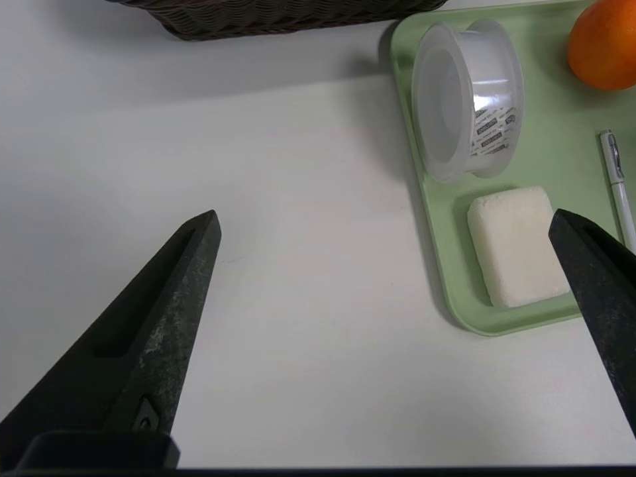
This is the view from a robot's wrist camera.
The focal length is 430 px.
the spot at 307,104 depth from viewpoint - 34.6 cm
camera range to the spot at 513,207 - 30.8 cm
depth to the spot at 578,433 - 31.4 cm
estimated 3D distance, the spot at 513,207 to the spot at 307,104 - 18.0 cm
